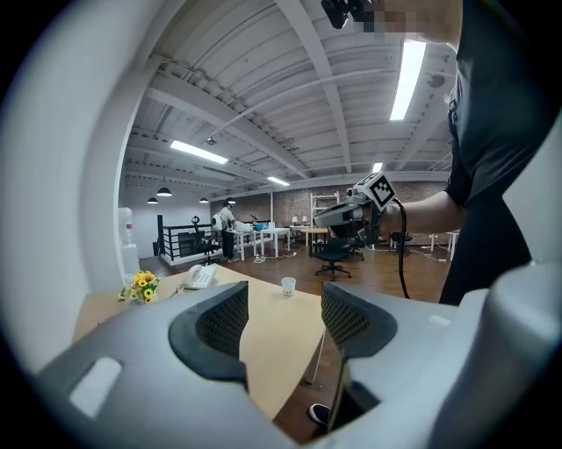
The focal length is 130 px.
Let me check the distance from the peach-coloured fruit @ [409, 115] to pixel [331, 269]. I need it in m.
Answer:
no peach-coloured fruit visible
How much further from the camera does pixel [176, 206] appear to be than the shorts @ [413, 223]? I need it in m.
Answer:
not in frame
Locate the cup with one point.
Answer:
[289, 287]
